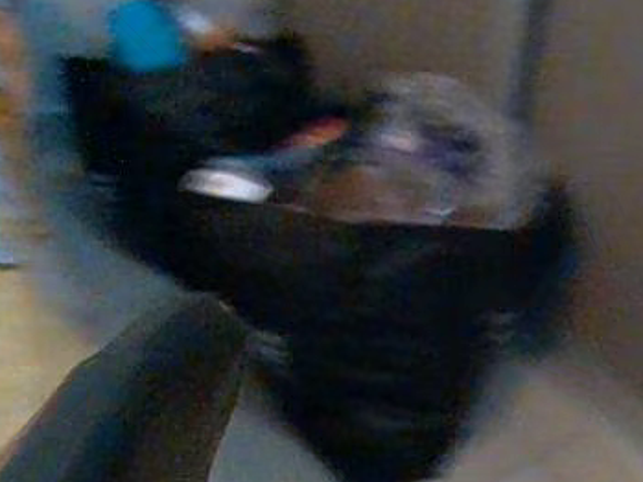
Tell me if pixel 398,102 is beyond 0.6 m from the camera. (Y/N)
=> Y.
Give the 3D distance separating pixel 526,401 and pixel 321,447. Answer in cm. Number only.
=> 27.9
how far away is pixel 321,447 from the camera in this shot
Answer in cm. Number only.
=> 90.4
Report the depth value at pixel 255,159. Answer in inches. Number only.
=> 37.5
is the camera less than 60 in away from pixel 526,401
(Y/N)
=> Y.
